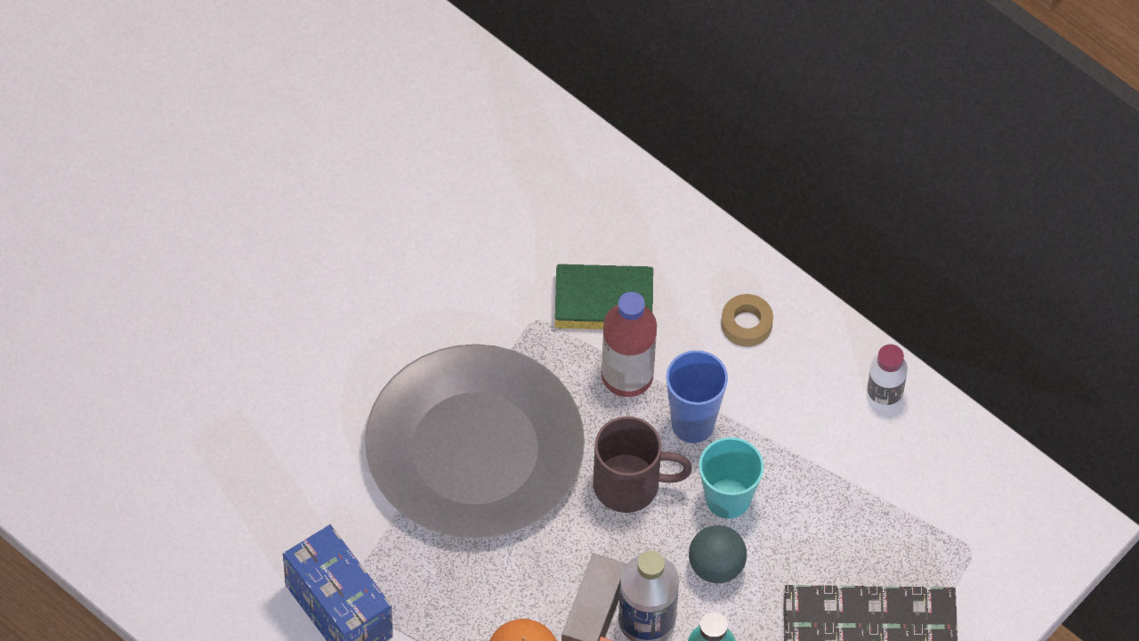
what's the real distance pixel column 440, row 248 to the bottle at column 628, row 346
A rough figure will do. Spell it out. Thirty-two centimetres
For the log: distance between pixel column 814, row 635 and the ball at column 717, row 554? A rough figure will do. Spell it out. Fourteen centimetres
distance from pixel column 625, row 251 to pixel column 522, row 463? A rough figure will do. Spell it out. Thirty-one centimetres
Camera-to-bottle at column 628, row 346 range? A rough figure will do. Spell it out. Five hundred thirty-two centimetres
